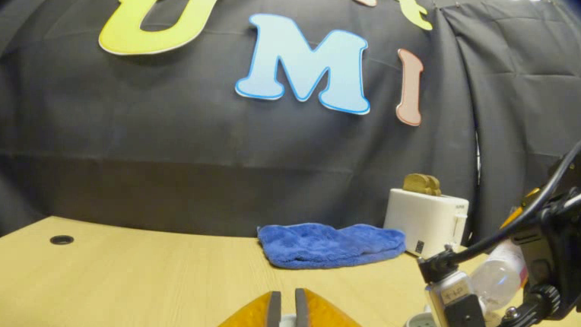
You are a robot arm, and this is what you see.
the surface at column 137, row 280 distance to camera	28 cm
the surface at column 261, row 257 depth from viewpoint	47 cm
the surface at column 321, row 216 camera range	67 cm
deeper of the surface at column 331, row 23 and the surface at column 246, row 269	the surface at column 331, row 23
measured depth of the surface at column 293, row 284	36 cm
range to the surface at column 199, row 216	56 cm
